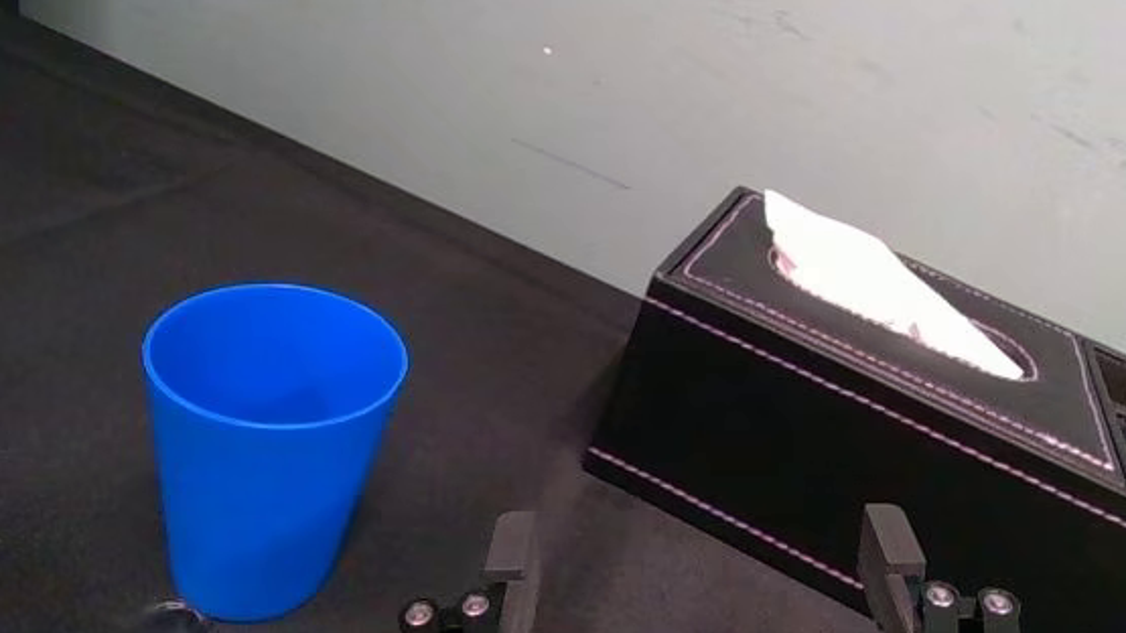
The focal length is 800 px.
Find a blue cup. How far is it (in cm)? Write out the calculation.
Pixel: (272, 380)
Edge pixels: (265, 284), (307, 597)
Size in pixels = √((307 - 265)² + (597 - 284)²) = 316 px
Real size ≈ 9.2 cm
Distance from the camera = focal length × real size / size in pixels = 800 × 9.2 / 316 = 23.3 cm
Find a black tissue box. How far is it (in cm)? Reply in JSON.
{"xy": [1094, 485], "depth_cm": 25.7}
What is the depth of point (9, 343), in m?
0.286
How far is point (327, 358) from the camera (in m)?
0.242
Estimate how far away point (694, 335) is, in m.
0.285
